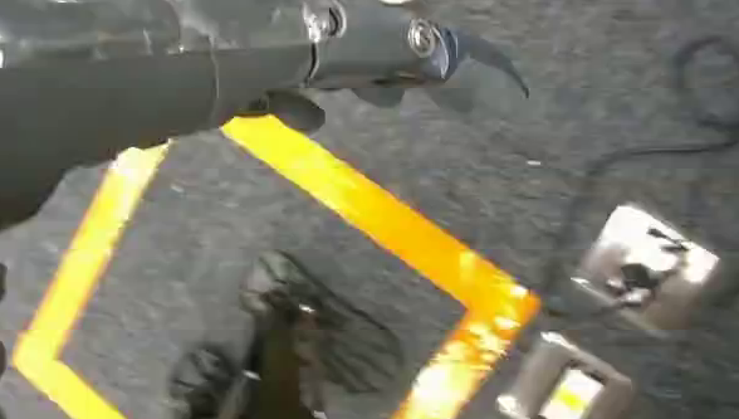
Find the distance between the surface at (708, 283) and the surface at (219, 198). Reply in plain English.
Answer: 52.8 cm or so.
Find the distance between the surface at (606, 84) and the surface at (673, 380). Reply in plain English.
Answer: 30.0 cm or so.
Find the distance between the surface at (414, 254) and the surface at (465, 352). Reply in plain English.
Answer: 11.7 cm or so.
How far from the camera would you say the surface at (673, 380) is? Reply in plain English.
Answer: About 52.7 cm from the camera.
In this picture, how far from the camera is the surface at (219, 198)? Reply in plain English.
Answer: About 64.5 cm.
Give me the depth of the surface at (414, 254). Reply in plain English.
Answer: The camera is 58.5 cm from the surface at (414, 254).
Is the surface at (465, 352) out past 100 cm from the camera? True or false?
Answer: false
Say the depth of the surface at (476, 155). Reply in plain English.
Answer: Somewhere near 55.7 cm.
